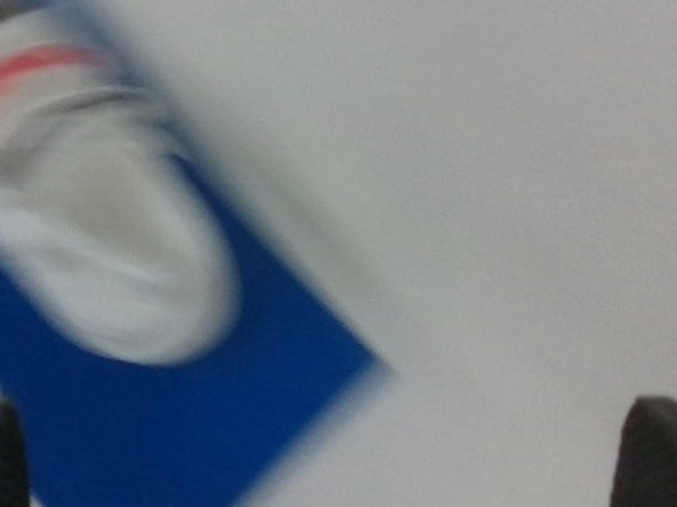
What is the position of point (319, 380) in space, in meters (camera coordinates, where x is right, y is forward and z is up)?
(-0.006, 0.284, -0.038)

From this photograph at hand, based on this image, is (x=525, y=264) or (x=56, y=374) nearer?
(x=56, y=374)

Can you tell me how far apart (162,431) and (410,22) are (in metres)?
0.154

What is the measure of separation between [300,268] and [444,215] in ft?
0.171

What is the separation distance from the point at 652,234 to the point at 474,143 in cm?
6.9

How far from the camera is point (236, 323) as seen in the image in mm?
280

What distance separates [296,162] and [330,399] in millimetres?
73

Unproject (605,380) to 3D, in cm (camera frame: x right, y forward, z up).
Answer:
(8.4, 31.6, -4.0)

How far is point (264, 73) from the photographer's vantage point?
0.978ft

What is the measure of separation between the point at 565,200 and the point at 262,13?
0.384ft

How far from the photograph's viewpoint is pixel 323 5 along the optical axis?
309mm

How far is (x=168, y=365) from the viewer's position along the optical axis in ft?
0.886

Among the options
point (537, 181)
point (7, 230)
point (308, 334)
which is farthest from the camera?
point (537, 181)

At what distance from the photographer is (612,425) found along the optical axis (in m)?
0.313

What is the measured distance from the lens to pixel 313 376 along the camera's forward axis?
284 mm

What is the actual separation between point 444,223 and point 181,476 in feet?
0.373

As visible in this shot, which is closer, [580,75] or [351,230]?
[351,230]

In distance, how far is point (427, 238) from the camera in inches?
12.04

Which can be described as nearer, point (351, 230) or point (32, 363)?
point (32, 363)

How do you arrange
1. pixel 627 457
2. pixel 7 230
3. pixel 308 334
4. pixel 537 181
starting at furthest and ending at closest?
pixel 537 181, pixel 308 334, pixel 7 230, pixel 627 457

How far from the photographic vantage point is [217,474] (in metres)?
0.269

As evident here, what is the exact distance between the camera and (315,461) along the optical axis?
27.9cm

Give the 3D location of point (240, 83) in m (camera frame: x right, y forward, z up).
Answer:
(-0.030, 0.295, 0.053)
